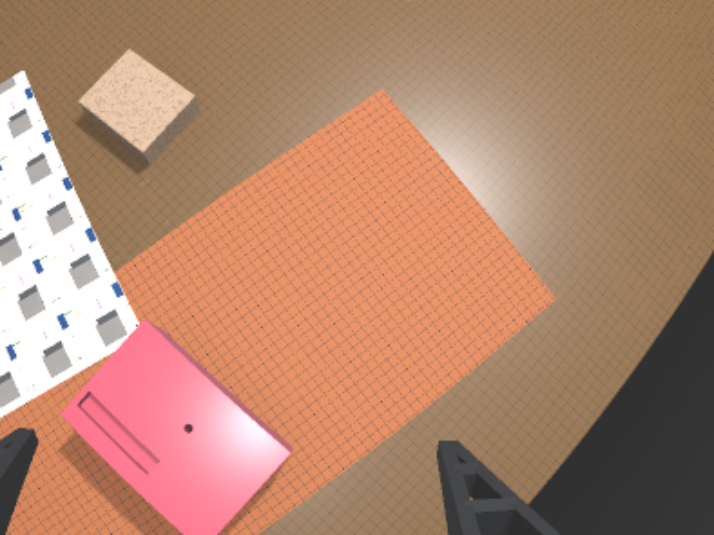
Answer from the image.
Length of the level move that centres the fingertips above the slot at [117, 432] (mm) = 117
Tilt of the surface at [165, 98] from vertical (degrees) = 90
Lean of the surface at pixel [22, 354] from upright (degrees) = 90
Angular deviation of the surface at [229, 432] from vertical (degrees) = 90
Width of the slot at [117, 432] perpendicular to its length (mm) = 15
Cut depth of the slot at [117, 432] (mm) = 9
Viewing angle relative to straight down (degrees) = 14
